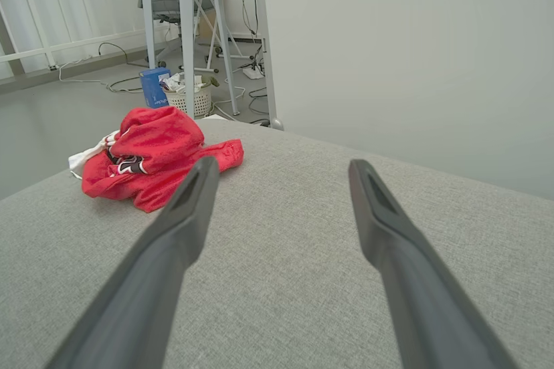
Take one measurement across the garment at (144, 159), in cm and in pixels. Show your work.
Actual size: about 13.9 cm
Endpoints: (84, 192), (200, 130)
Size in the image = sqrt((200 - 84)^2 + (192 - 130)^2) = 132 px
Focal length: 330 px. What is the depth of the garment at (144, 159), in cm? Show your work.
Depth = focal length * actual size / size in the image = 330 * 13.9 / 132 = 34.8 cm
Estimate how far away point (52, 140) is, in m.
1.621
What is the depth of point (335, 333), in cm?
21.5
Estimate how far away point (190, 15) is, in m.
1.188
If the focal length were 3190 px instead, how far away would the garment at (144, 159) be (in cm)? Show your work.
Depth = focal length * actual size / size in the image = 3190 * 13.9 / 132 = 335.9 cm
